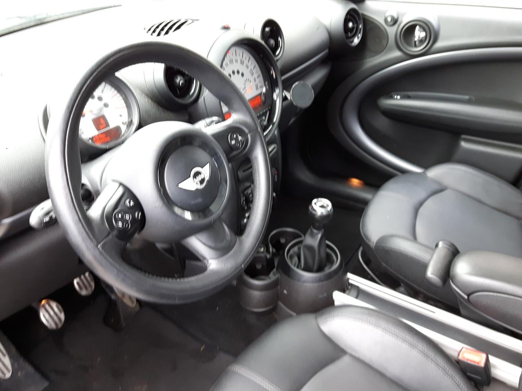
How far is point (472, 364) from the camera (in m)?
0.866
